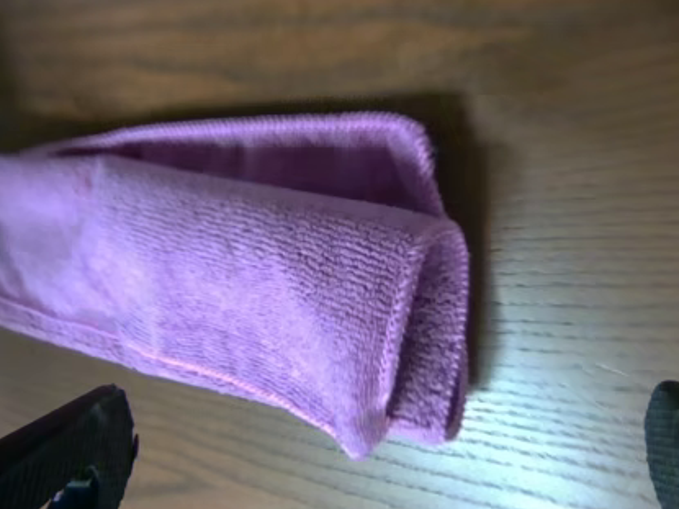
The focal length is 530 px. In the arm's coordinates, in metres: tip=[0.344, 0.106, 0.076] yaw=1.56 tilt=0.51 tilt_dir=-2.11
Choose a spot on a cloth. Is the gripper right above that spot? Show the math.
Cloth: at (231, 254)
Going straight down, the gripper lands at: (500, 292)
Offset right in the picture ≈ -0.080 m
Offset up in the picture ≈ 0.012 m
Picture right, in the arm's axes = (cos(yaw), sin(yaw)) = (cos(1.56), sin(1.56)) = (0.011, 1.000)
Picture up, in the arm's axes = (-sin(yaw), cos(yaw)) = (-1.000, 0.011)
Move = offset right × picture right + offset up × picture up = -0.080 × (0.011, 1.000) + 0.012 × (-1.000, 0.011) = (-0.013, -0.080) m
Goal = tip + move = (0.344, 0.106) + (-0.013, -0.080) = (0.331, 0.026) m
Distance to move = √((-0.013)² + (-0.080)²) = 0.081 m
Lined up (within 0.02 m)? 0.081 ≥ 0.02, so no
